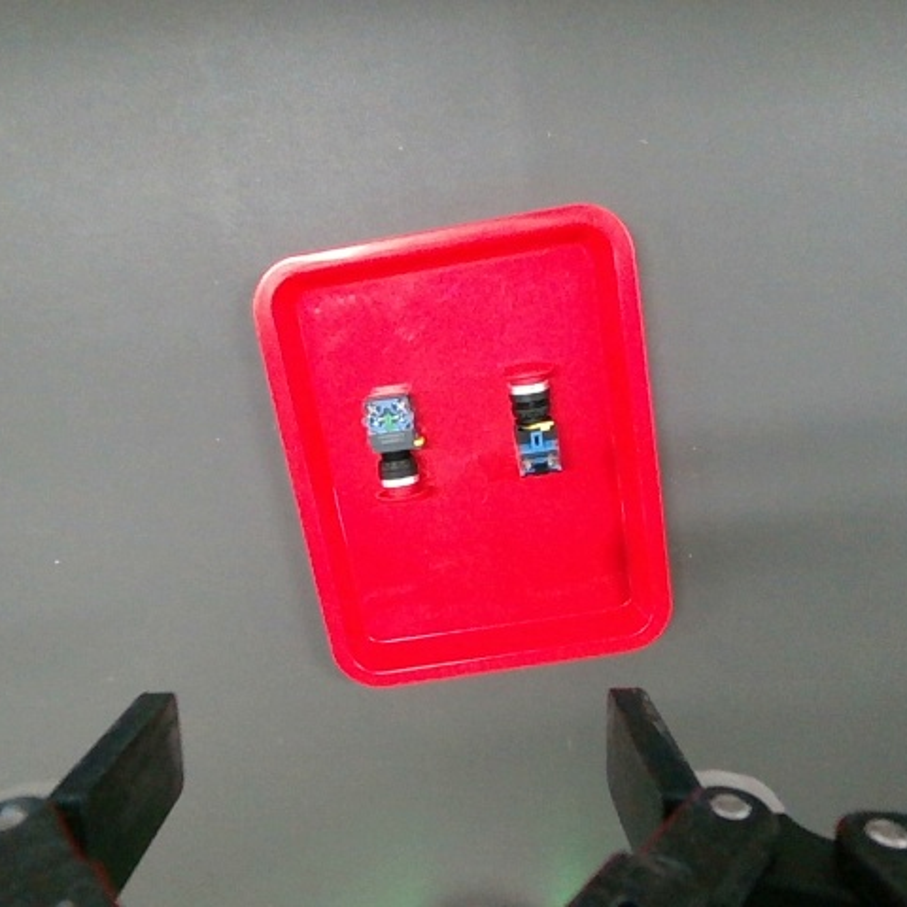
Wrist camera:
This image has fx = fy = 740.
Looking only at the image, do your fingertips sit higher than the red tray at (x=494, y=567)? no
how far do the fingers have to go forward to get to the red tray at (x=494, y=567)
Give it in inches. 16.3
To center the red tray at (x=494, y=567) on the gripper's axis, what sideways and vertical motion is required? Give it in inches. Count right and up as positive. (+2.0, -2.3)
